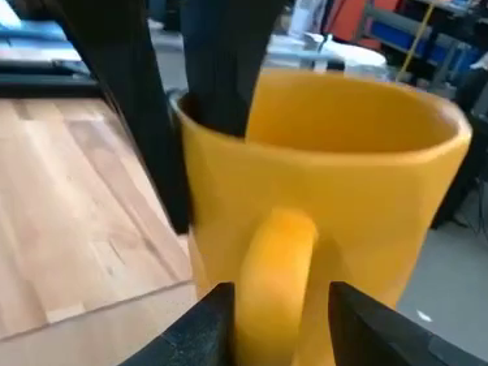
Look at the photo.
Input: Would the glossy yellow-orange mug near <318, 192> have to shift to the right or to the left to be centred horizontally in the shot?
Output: left
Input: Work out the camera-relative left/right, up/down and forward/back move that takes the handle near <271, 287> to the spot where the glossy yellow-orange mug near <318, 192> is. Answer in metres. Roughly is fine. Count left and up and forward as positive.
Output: [-0.01, 0.02, 0.01]
